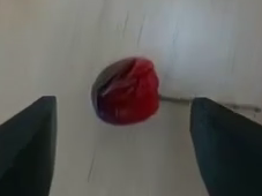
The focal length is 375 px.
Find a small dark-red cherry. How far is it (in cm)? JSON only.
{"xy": [125, 90], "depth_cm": 10.9}
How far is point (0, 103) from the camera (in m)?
0.13
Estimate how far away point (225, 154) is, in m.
0.08
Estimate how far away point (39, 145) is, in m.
0.08
